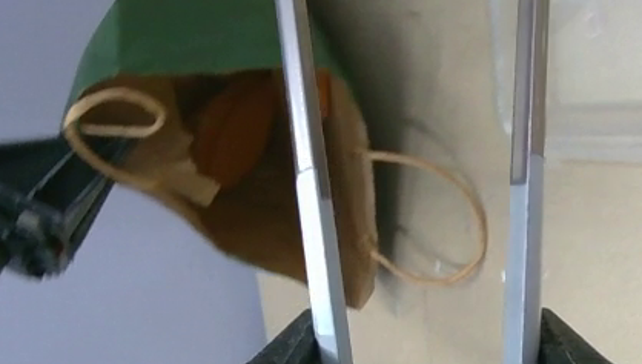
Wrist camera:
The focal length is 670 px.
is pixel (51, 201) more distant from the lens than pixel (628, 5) yes
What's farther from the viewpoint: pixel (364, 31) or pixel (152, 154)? pixel (364, 31)
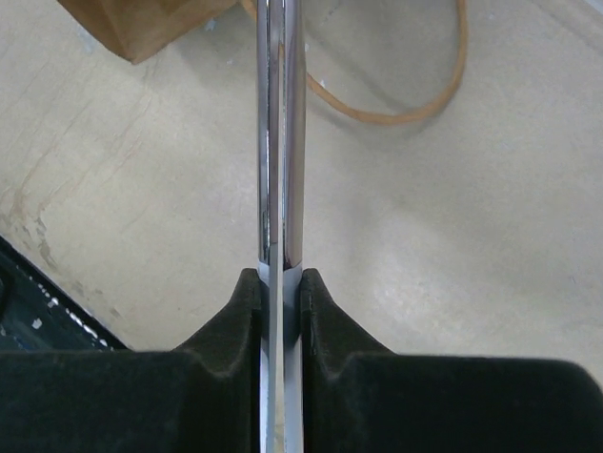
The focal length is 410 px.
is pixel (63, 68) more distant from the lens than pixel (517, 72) yes
